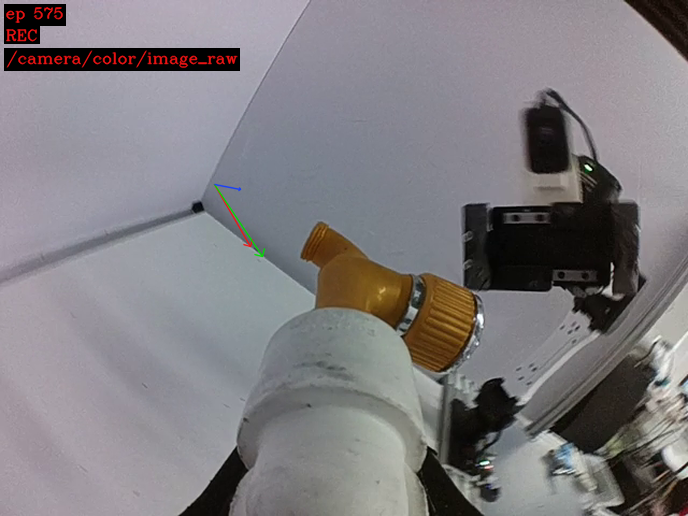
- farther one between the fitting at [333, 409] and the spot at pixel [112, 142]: the spot at pixel [112, 142]
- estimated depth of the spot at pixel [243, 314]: 64.4 cm
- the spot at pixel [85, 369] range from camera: 37.9 cm
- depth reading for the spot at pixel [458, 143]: 68.5 cm
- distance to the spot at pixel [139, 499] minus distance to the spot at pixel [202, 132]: -40.9 cm
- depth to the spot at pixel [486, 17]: 58.7 cm
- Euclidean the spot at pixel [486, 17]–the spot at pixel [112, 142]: 72.4 cm
